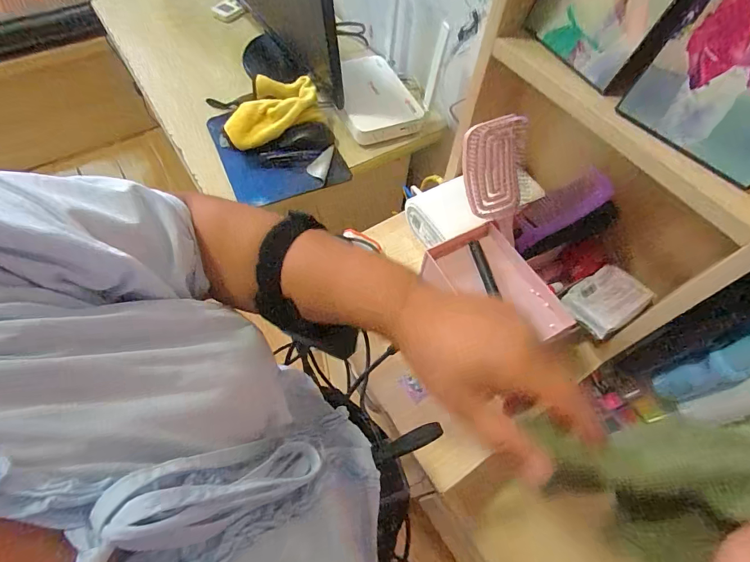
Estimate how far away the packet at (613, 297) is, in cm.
52.0
